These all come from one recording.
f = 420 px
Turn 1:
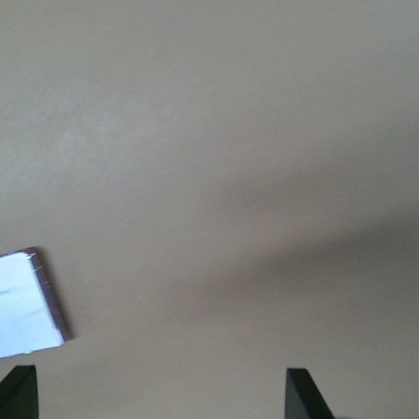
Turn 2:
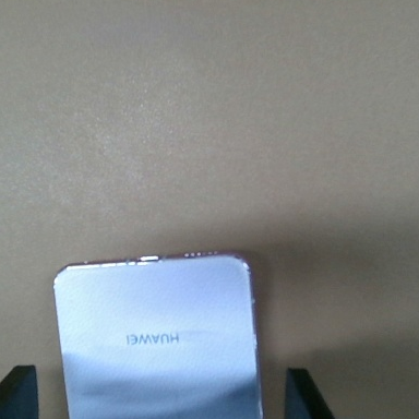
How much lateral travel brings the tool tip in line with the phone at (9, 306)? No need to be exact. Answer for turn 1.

left by 14 centimetres

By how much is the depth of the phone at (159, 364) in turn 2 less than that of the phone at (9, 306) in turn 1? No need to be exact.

19 centimetres

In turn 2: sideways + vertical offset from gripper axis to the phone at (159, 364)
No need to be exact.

left by 0 centimetres, then up by 1 centimetre

